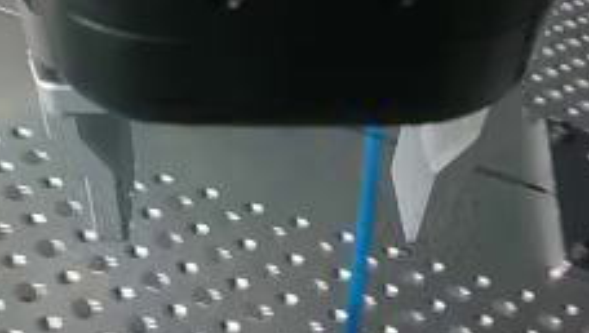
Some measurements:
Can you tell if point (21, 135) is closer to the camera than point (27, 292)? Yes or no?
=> No.
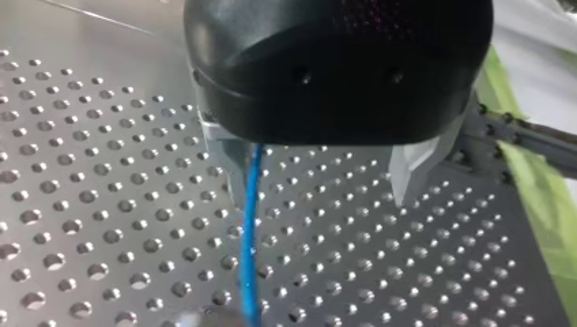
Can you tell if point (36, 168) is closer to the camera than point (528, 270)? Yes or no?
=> Yes.
